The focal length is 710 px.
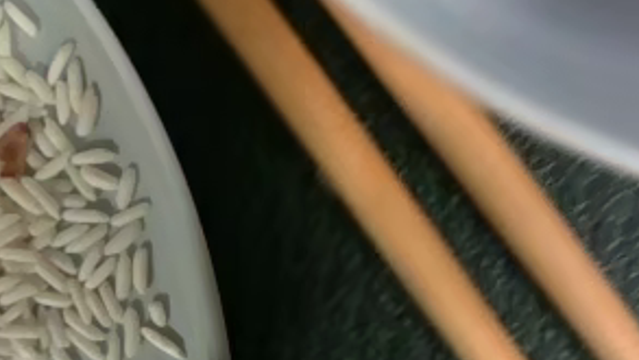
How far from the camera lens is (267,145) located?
99 mm

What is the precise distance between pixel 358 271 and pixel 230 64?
34 millimetres

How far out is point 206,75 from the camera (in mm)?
98

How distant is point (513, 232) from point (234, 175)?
0.039 m

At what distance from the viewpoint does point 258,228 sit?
102 millimetres

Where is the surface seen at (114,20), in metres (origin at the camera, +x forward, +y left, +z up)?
(0.097, 0.029, 0.022)

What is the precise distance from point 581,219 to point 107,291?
0.217 feet

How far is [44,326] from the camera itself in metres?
0.101

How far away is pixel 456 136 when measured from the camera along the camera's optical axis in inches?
3.83

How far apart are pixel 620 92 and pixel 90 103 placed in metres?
0.070

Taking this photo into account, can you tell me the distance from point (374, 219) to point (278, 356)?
0.025 metres

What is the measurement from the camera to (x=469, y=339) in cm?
10.2

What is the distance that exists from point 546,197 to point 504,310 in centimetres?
1.7

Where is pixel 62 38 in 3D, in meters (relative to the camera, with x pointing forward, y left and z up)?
(0.095, 0.036, 0.020)

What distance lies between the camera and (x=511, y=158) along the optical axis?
0.097 metres

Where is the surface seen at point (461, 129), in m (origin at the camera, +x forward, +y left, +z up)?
(0.097, -0.018, 0.007)

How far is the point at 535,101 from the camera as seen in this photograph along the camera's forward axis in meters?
0.096

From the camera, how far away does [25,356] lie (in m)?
0.102
